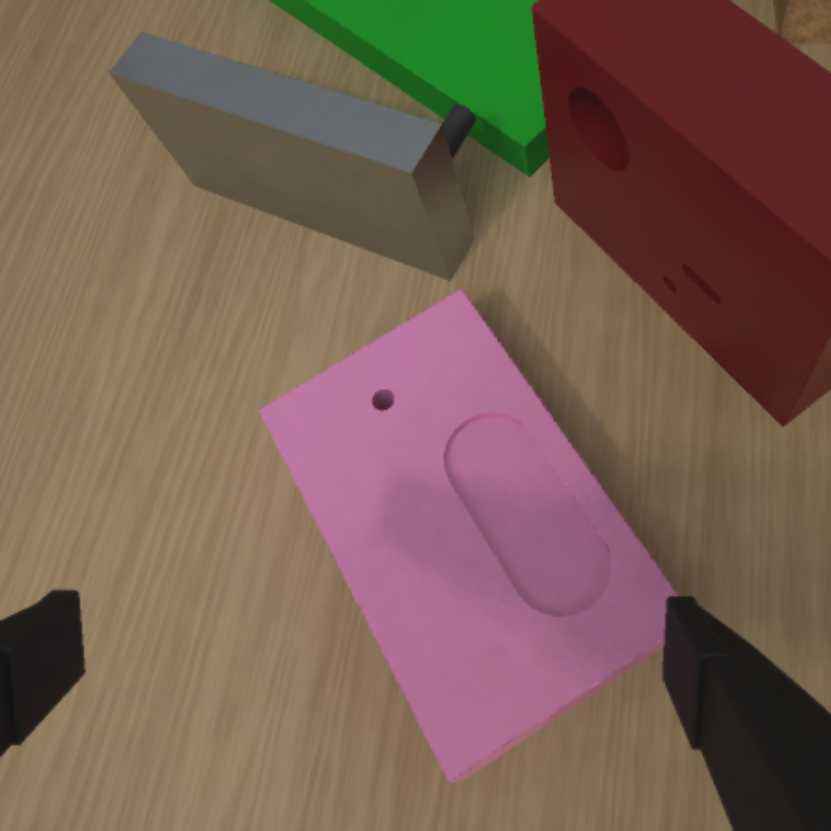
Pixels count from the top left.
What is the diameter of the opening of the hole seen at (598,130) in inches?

1.1

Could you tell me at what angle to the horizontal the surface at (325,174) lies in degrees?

90

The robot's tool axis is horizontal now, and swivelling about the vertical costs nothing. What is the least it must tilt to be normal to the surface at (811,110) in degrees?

90

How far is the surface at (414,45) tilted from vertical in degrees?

90

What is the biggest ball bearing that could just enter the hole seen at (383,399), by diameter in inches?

0.3

